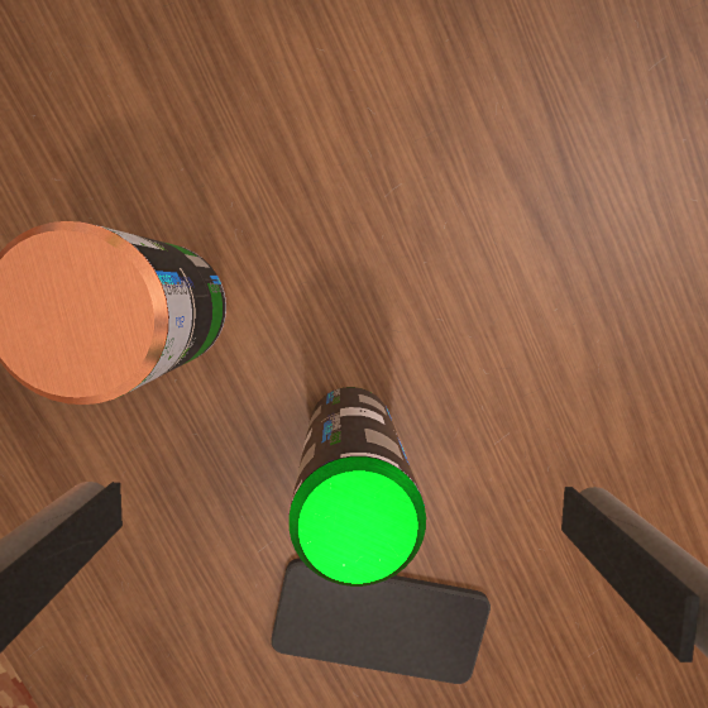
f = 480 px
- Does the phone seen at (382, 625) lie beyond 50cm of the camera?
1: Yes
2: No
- 2
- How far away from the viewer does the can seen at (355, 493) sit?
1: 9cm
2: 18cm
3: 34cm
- 2
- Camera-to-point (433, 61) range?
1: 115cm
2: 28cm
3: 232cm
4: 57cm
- 2
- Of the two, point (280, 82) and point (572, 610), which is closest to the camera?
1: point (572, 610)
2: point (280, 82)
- 2
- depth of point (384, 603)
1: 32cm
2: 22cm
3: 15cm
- 1
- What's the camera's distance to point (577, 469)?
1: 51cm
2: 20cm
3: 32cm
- 3
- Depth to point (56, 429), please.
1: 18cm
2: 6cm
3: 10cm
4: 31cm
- 4
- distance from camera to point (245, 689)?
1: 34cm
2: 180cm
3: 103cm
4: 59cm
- 1
